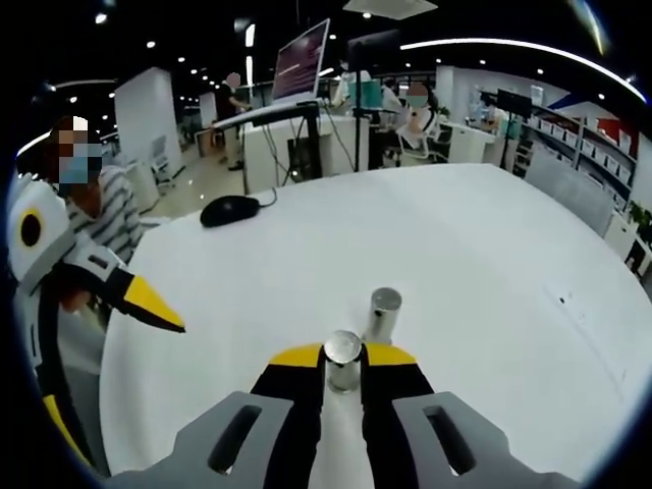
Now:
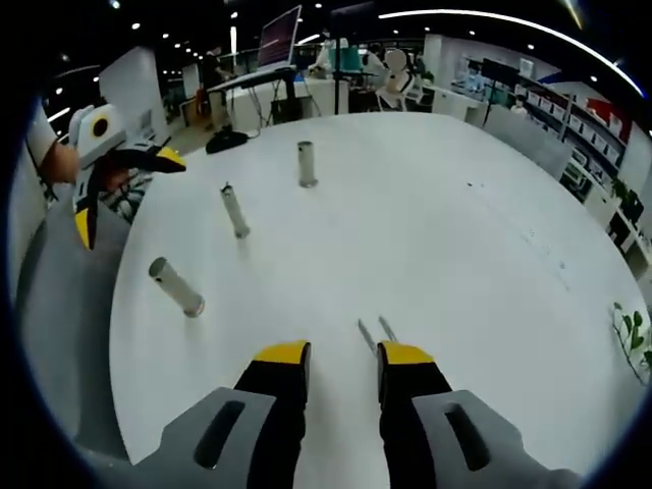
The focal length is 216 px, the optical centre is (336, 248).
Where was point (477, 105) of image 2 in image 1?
[494, 140]
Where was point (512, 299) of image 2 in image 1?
out of view
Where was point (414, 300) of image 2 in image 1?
out of view
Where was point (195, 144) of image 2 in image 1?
[208, 177]
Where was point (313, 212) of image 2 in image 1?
hidden
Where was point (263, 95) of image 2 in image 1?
[279, 132]
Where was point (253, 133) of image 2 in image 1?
[266, 198]
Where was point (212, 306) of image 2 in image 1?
out of view
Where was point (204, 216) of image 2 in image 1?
[198, 392]
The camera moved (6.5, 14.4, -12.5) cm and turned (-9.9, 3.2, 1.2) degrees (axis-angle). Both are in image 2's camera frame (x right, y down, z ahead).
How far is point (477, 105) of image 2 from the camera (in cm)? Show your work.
Match in image 1: (494, 140)
Lens distortion: too large to triangulate
Depth by eye ≈ 237.8 cm
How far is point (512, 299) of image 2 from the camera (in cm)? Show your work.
Match in image 1: out of view, so can't triangulate
Depth by eye ≈ 17.3 cm
